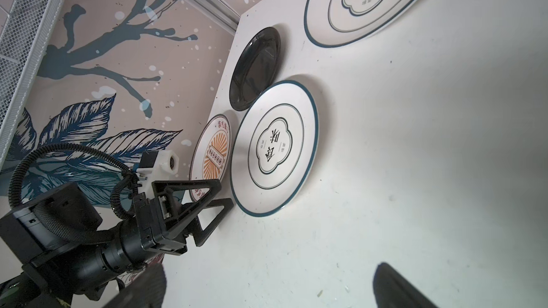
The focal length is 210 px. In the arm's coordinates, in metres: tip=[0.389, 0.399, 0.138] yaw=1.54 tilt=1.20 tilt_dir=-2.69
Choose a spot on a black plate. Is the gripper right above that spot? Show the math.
Black plate: at (257, 65)
Where the gripper would land: (385, 273)
Gap right in the image ≈ -0.141 m
Gap up in the image ≈ 0.325 m
Image right, in the arm's axes = (cos(yaw), sin(yaw)) = (cos(1.54), sin(1.54)) = (0.031, 1.000)
Image up, in the arm's axes = (-sin(yaw), cos(yaw)) = (-1.000, 0.031)
Move = gap right × image right + gap up × image up = -0.141 × (0.031, 1.000) + 0.325 × (-1.000, 0.031) = (-0.329, -0.131) m
New position = tip + move = (0.389, 0.399) + (-0.329, -0.131) = (0.060, 0.268) m
Distance to move = √((-0.329)² + (-0.131)²) = 0.354 m
Lined up (within 0.02 m)? 0.354 ≥ 0.02, so no
